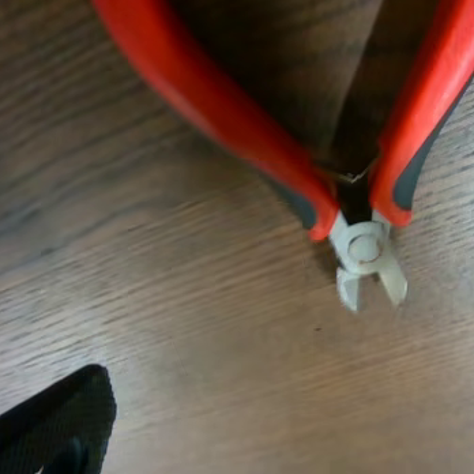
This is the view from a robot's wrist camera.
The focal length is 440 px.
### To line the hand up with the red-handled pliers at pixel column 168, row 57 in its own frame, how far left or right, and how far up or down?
left by 2.3cm and up by 6.6cm

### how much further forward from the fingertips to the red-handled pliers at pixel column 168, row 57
around 1.1cm

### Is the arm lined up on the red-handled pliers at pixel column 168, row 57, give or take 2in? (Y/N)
N

